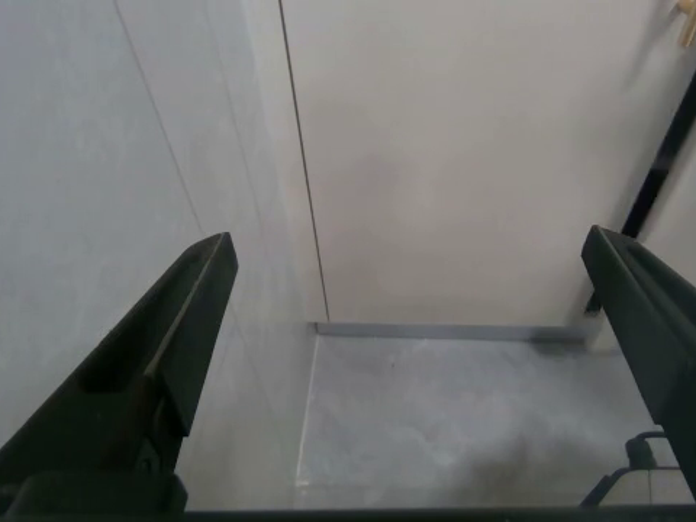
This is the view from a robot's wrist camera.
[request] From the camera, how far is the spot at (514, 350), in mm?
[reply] Roughly 783 millimetres.
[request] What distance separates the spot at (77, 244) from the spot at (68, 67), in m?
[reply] It's about 0.080 metres.
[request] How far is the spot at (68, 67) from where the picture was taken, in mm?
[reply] That's 219 millimetres.
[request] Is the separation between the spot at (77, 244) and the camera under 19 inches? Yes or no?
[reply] Yes.
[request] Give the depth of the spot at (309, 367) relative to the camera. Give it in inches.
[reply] Around 30.3 inches.
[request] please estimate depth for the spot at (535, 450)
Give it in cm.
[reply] It's roughly 67.6 centimetres from the lens.
